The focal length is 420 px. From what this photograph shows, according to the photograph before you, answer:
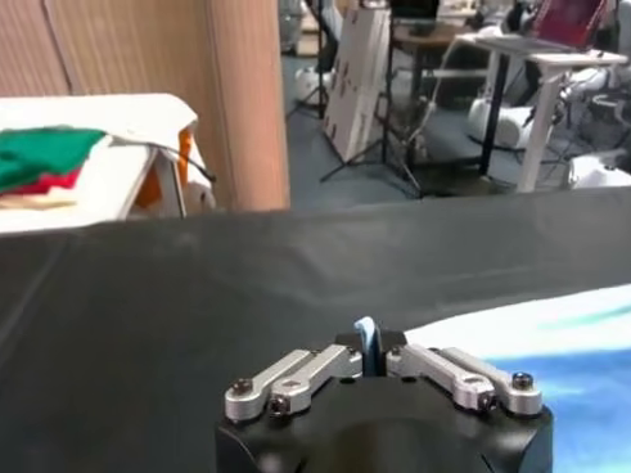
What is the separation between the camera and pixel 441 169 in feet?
8.128

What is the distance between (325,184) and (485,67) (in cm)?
214.7

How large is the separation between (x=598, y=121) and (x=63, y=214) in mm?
3396

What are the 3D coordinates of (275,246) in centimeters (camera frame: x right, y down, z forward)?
(-4.1, 1.0, 45.2)

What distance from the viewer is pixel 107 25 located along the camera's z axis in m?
1.401

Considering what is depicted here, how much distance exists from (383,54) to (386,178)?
0.662m

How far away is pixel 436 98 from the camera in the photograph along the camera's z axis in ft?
12.068

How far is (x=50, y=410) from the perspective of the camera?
0.979 feet

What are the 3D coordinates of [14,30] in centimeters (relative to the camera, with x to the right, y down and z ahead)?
(-90.7, -62.5, 136.0)

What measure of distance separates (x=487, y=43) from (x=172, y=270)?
1.671 m

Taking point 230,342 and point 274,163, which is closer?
point 230,342

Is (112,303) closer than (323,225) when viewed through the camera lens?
Yes

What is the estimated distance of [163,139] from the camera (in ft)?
2.558

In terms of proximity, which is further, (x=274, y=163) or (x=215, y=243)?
(x=274, y=163)

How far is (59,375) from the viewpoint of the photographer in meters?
0.323

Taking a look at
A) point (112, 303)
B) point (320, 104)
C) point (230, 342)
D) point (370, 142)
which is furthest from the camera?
point (320, 104)

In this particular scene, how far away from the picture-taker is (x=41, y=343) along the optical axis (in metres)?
0.350

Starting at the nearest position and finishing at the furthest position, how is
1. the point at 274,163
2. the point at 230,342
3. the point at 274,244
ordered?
the point at 230,342 → the point at 274,244 → the point at 274,163

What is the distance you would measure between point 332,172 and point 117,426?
218.6 centimetres

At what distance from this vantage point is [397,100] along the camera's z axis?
235.1 centimetres

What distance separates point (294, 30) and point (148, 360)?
17.866ft

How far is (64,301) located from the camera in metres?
0.392

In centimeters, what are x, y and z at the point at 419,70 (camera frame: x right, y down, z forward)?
(51.1, -81.1, 201.9)
